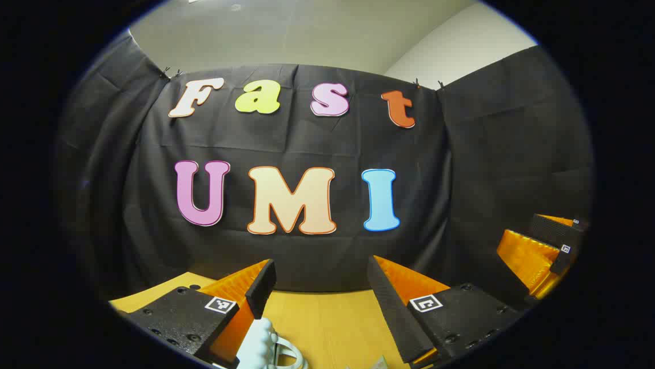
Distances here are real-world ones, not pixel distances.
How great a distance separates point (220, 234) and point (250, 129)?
498 millimetres

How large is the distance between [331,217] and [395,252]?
1.152 feet

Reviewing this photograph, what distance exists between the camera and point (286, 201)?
672mm

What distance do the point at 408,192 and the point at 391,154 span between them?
0.213 metres

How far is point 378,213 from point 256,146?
1.924 ft

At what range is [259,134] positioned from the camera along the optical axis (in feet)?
2.220

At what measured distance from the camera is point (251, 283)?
0.315 ft

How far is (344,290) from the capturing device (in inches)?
26.42

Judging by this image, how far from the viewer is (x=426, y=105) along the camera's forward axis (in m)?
0.857

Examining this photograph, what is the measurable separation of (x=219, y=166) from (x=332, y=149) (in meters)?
0.459

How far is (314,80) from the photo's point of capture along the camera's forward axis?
757 mm

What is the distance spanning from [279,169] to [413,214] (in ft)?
2.051

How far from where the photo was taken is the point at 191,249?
23.13 inches

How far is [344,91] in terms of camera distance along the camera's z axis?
2.535ft

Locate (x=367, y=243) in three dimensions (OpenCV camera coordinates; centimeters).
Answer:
(16.7, 27.8, 70.6)

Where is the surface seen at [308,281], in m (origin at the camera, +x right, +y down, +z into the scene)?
(-0.073, 0.447, 0.648)

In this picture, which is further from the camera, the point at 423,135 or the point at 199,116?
the point at 423,135

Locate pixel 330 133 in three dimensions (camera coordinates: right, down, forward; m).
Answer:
(0.014, -0.243, 0.743)

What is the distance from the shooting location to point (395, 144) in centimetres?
78.8

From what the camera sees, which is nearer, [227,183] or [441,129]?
[227,183]

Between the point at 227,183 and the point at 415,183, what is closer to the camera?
the point at 227,183
